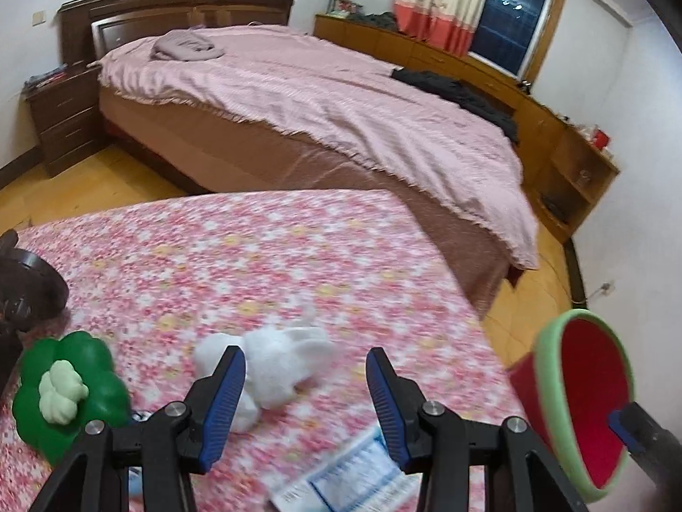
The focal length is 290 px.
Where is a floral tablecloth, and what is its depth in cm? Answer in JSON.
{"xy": [266, 269], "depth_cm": 22.9}
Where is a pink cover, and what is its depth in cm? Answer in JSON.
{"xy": [336, 103], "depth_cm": 67.3}
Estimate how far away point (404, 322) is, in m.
0.219
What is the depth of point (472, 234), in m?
0.547
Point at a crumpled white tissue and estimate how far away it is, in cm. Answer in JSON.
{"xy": [275, 368], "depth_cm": 14.9}
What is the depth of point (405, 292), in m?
0.238
